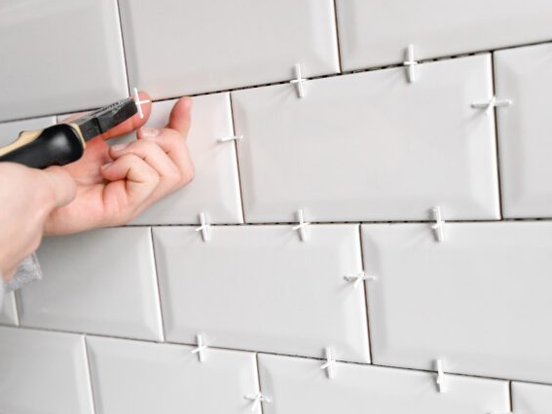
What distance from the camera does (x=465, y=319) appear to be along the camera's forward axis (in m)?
0.58

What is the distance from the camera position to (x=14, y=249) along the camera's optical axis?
52 centimetres

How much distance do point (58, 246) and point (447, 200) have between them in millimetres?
475

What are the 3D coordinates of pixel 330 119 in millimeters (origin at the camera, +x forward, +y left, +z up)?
(624, -50, 80)

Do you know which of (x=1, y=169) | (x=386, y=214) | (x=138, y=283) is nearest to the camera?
(x=1, y=169)

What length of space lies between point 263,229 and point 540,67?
0.29 m

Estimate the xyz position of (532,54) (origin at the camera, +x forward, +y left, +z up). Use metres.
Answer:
(0.53, -0.20, 0.12)

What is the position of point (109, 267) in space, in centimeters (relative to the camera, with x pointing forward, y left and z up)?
(78, 19, -7)

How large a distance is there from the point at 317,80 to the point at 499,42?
0.16 meters

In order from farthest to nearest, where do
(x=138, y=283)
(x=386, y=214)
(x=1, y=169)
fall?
(x=138, y=283), (x=386, y=214), (x=1, y=169)

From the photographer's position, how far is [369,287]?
0.62 meters

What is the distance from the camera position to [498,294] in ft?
1.84

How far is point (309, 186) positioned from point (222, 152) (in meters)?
0.10

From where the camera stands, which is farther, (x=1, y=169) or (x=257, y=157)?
(x=257, y=157)

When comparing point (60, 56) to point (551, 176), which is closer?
point (551, 176)

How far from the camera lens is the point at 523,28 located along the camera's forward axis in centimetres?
53

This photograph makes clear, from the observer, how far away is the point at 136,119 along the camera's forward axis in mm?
699

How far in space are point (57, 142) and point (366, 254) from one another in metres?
0.29

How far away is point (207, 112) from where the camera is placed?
2.26 ft

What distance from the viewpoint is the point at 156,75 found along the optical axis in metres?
0.71

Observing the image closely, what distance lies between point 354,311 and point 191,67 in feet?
0.97

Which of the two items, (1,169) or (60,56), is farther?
(60,56)

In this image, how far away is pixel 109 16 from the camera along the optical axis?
28.8 inches
